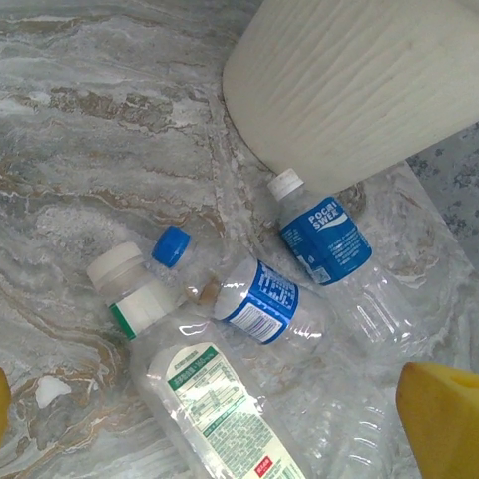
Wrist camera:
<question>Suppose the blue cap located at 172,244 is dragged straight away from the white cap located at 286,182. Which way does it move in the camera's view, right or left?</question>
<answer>left</answer>
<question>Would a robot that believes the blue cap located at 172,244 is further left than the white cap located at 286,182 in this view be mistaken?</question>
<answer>no</answer>
